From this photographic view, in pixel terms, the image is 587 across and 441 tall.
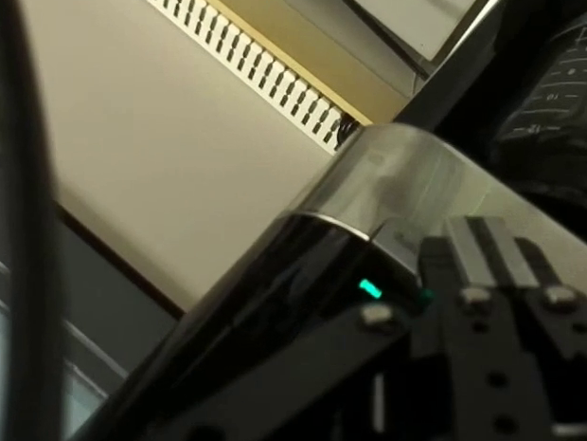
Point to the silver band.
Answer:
[402,167]

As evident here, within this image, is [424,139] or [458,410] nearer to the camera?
[458,410]

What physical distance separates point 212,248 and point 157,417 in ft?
1.39

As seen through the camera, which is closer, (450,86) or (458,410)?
(458,410)

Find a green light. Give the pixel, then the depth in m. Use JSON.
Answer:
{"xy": [370, 288], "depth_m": 0.182}

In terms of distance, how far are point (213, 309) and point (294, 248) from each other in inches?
1.08

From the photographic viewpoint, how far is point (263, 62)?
1.984 ft

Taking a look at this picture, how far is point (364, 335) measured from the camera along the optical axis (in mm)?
116

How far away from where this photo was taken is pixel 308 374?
0.11m

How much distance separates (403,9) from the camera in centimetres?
65.3

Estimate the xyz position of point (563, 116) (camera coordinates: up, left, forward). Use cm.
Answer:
(4.2, -10.9, 27.2)

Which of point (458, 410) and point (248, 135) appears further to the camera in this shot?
point (248, 135)

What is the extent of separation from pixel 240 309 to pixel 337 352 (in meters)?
0.08

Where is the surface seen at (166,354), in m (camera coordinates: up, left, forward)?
(-0.034, 0.032, 0.184)

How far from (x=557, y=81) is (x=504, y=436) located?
0.24m

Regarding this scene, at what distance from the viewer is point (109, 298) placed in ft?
1.82

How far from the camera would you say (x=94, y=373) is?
0.53m

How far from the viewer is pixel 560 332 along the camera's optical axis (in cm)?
11.7

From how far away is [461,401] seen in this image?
93 millimetres
